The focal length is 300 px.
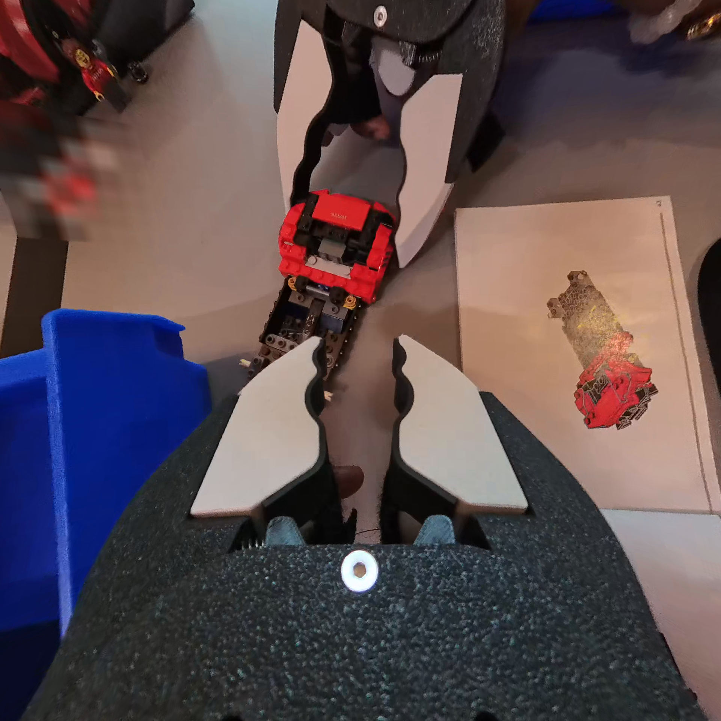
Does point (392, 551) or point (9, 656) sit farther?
point (9, 656)

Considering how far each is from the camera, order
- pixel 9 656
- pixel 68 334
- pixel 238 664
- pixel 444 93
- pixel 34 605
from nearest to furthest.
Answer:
pixel 238 664
pixel 68 334
pixel 444 93
pixel 9 656
pixel 34 605

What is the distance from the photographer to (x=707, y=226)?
181mm

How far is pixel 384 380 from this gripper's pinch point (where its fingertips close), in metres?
0.05

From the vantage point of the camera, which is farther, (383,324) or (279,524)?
(383,324)

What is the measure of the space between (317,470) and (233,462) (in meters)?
0.02

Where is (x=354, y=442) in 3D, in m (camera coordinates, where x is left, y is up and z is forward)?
(0.004, -0.050, 0.187)

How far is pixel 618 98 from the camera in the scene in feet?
0.66

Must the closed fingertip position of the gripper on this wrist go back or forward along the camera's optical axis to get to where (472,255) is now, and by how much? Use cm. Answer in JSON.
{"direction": "forward", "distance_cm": 5.1}

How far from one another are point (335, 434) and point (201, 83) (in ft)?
0.99

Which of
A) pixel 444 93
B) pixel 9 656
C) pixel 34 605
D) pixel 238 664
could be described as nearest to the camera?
pixel 238 664

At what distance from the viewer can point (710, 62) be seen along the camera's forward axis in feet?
0.65

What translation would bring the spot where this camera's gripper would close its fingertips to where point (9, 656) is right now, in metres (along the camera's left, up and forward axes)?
(0.180, -0.162, 0.012)

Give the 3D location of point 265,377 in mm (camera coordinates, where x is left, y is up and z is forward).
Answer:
(32, -6, 101)

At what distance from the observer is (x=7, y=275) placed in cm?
23.9

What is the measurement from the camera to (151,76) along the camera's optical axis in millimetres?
254

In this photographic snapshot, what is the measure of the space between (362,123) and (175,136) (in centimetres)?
16.0

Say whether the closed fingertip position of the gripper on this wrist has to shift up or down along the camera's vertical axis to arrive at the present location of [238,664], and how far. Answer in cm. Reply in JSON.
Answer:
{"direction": "down", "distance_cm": 5.0}

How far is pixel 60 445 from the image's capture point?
91 mm

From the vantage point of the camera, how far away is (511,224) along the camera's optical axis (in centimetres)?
19.5

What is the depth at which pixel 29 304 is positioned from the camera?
9.14 inches

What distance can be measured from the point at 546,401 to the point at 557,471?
123 millimetres

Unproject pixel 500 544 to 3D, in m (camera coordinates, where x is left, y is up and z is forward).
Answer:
(-0.026, -0.034, 0.056)

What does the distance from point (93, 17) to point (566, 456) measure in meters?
0.44

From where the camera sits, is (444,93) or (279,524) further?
(444,93)

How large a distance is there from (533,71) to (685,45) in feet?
0.32

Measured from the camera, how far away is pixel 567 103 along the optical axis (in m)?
0.20
